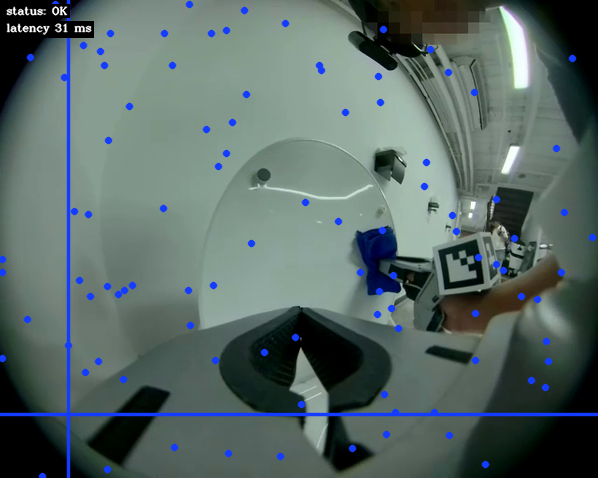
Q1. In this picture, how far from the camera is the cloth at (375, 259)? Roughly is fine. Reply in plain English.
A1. Estimated at 0.25 meters.

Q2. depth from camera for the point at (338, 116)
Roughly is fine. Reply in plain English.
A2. About 0.48 meters from the camera.

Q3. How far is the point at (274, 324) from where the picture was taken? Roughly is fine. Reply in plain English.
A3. 0.08 meters from the camera.

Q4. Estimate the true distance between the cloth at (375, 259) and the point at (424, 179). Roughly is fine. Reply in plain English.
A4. It comes to 1.47 meters.

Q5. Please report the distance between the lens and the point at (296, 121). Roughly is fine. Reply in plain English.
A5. The camera is 0.41 meters from the point at (296, 121).

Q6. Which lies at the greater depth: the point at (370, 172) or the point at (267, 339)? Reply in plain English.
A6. The point at (370, 172) is more distant.

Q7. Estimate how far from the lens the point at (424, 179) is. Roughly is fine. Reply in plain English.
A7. I'd estimate 1.04 meters.

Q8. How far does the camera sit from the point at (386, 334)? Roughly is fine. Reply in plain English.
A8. The camera is 0.06 meters from the point at (386, 334).

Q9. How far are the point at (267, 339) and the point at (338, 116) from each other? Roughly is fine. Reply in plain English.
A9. roughly 0.73 meters

